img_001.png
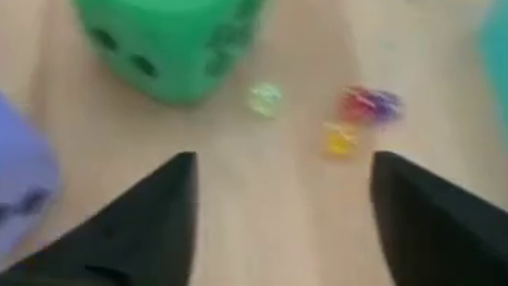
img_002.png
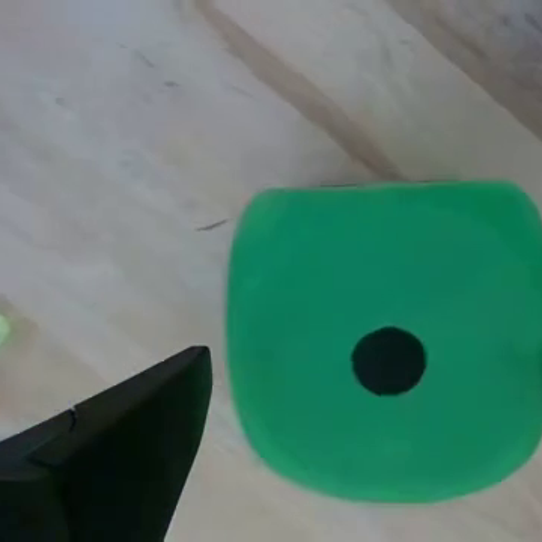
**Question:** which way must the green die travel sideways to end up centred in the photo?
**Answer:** Left

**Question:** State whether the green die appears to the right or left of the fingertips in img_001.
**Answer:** Left

